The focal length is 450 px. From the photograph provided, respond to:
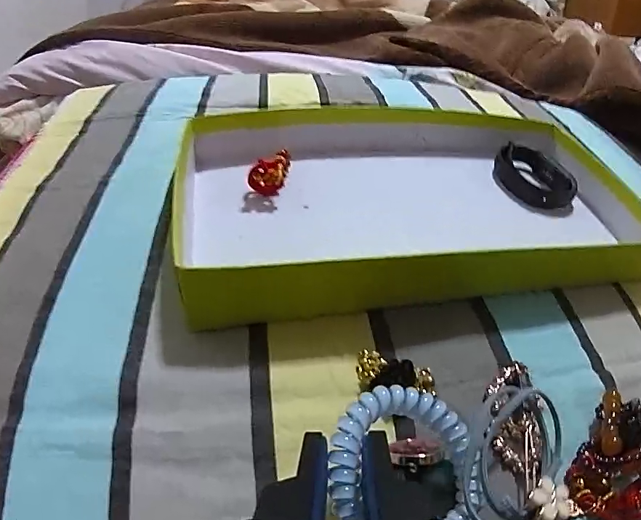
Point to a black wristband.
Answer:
(535,179)

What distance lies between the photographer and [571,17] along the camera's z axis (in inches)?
74.06

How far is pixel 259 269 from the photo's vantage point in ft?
0.539

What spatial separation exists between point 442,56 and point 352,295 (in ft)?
1.934

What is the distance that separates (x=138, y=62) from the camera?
1.831 feet

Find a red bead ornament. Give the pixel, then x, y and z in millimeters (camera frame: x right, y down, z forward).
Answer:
(269, 172), at (-28, -49, 246)

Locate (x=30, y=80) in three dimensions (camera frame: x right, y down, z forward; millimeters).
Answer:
(-434, -290, 535)

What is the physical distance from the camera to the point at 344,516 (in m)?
0.109

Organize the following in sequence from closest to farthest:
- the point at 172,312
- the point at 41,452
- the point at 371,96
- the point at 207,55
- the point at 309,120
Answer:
the point at 41,452 → the point at 172,312 → the point at 309,120 → the point at 371,96 → the point at 207,55

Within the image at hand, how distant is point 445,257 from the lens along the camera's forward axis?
17.8 centimetres

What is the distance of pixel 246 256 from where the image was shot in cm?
21.4

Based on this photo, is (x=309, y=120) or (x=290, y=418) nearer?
(x=290, y=418)

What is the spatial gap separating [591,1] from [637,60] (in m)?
1.661

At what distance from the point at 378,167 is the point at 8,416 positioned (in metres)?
0.252

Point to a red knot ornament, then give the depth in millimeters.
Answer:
(633,492), 120 millimeters

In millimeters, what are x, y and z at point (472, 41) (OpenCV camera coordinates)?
(252, -388, 679)

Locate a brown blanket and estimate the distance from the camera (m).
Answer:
(422,27), 0.722 m

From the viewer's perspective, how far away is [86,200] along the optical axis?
0.252m

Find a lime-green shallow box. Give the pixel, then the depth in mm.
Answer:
[408, 274], 182 mm

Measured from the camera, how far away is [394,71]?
22.74 inches

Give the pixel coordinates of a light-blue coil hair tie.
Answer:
(408, 412)

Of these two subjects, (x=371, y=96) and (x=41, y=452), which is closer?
(x=41, y=452)

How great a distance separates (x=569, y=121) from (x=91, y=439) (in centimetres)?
51.3
